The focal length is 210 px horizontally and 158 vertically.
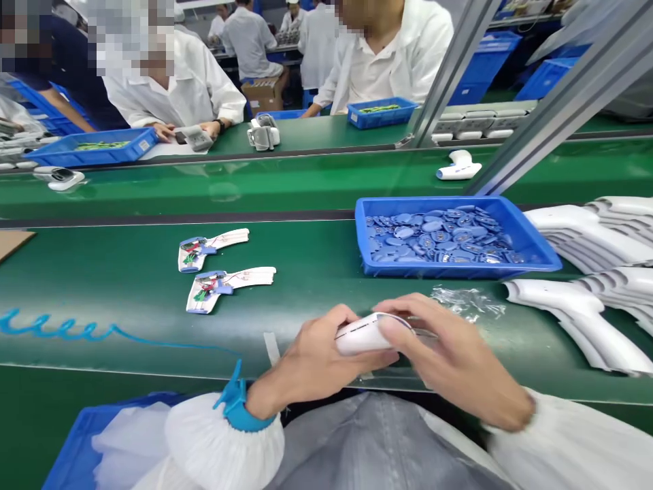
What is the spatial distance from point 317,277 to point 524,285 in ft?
0.958

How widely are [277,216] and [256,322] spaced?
11.48 inches

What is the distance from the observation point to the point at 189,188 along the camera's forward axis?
0.976 m

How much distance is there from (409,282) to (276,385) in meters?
0.266

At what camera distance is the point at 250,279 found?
13.80 inches

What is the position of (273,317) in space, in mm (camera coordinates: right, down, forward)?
(-83, 147, 321)

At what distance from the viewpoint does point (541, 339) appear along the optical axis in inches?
12.96

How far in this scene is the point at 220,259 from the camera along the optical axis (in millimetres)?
386

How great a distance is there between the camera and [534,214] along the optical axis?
39.1 cm

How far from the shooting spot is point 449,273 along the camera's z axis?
0.362 meters

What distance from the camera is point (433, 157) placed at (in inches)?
25.68

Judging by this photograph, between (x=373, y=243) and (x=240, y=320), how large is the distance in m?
0.283

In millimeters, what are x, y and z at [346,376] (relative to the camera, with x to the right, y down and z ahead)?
(17, 167, 211)

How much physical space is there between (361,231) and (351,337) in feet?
0.654

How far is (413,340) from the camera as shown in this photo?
0.189 meters

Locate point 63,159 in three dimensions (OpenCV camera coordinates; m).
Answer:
(-0.875, -0.382, 0.573)

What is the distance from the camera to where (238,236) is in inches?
16.41
